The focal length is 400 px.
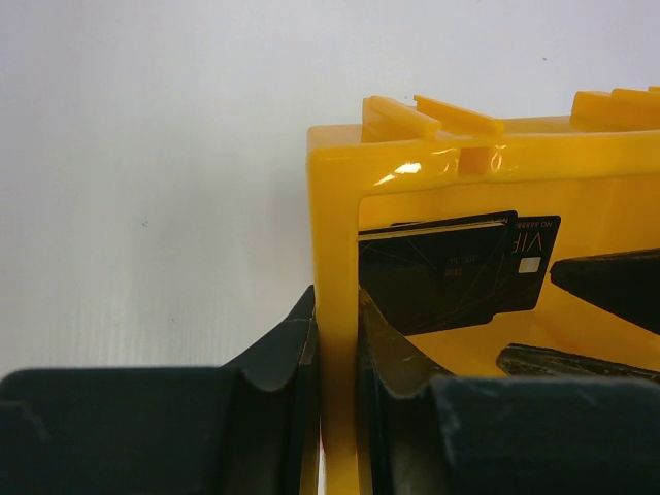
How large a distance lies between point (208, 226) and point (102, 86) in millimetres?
102

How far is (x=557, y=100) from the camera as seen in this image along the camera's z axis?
324 millimetres

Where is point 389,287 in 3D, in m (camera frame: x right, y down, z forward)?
(0.026, 0.019, 0.183)

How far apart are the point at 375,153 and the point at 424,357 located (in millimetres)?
45

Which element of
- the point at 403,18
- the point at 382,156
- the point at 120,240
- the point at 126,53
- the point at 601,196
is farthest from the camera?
the point at 403,18

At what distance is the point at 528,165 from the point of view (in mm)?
95

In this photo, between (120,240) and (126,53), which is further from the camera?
(126,53)

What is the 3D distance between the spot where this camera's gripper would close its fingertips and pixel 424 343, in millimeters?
68

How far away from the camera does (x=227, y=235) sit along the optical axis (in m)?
0.234

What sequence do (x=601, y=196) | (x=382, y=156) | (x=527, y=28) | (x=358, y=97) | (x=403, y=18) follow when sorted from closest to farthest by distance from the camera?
(x=382, y=156)
(x=601, y=196)
(x=358, y=97)
(x=403, y=18)
(x=527, y=28)

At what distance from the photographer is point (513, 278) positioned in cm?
19.7

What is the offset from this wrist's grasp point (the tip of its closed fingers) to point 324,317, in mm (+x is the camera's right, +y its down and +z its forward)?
(-3, -1, -48)

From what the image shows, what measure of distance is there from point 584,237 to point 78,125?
0.911ft

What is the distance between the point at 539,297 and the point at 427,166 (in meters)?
0.152

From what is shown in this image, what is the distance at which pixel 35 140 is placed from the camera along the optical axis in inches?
8.52

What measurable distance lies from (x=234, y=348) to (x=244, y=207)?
8.1cm

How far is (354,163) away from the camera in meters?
0.088

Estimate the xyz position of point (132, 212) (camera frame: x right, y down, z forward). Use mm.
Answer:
(-111, -18, 222)

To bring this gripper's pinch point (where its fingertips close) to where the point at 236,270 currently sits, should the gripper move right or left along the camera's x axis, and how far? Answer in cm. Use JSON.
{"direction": "left", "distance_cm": 5.6}

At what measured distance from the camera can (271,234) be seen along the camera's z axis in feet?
0.791

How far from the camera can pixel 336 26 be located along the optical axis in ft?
0.930

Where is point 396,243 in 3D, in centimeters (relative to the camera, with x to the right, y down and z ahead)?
(2.8, -0.1, 17.6)

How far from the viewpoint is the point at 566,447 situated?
3.0 centimetres

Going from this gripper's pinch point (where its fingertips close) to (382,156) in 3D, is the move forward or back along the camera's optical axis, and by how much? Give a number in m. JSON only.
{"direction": "back", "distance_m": 0.061}

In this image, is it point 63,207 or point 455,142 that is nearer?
point 455,142

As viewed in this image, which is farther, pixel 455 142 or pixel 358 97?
pixel 358 97

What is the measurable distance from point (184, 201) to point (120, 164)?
4.0 centimetres
